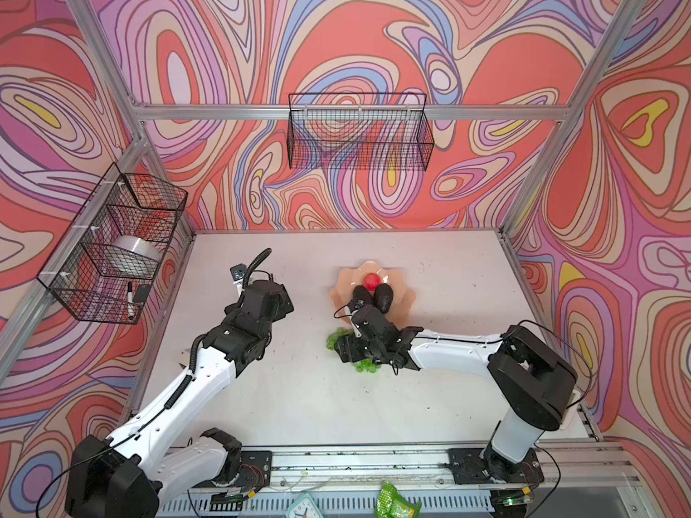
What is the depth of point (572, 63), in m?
0.852
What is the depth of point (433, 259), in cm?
115.9
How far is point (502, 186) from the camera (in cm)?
115.4
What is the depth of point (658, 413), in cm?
69.0
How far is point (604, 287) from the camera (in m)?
0.824
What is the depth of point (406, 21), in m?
0.794
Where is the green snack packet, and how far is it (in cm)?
(391, 505), 70.1 cm
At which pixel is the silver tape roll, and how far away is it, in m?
(134, 254), 0.711 m
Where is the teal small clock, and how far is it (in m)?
(304, 508), 0.684 m
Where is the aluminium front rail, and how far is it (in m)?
(610, 467), 0.770 m
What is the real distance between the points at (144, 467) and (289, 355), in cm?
53.3
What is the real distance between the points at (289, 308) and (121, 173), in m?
0.543
